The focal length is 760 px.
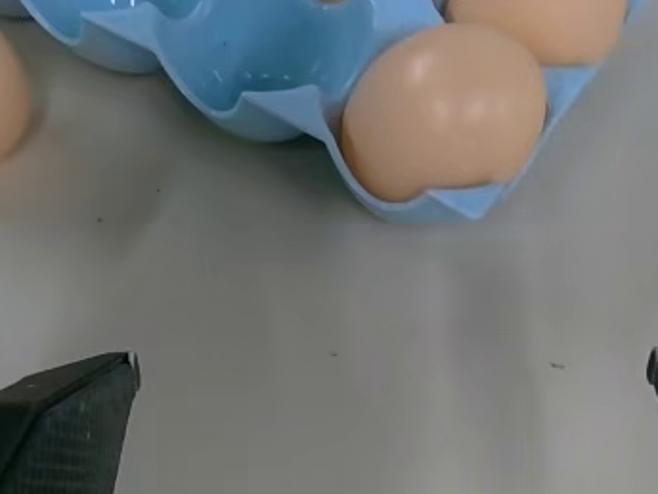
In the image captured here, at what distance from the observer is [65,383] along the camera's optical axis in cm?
8.4

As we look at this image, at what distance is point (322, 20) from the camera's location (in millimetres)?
205

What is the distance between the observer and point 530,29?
0.637 ft

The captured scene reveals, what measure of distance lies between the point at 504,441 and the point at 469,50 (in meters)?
0.089

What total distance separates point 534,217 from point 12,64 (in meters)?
0.139

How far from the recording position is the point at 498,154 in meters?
0.172

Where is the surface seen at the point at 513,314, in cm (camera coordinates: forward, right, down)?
(18.7, 4.6, 1.7)

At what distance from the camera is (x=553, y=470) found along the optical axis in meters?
0.161

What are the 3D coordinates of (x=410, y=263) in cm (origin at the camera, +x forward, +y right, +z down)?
(19.7, 2.1, 0.5)

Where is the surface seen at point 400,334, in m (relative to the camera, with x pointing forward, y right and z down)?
(0.183, 0.017, 0.021)

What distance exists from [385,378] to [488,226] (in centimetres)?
5.5

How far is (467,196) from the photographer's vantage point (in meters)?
0.174

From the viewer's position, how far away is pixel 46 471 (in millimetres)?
73

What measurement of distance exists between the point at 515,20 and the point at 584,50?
0.068 ft

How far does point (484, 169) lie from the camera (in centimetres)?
17.3

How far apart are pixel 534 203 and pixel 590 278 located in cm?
2.8

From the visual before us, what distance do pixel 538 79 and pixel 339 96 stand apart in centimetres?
4.9

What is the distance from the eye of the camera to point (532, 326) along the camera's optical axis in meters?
0.185
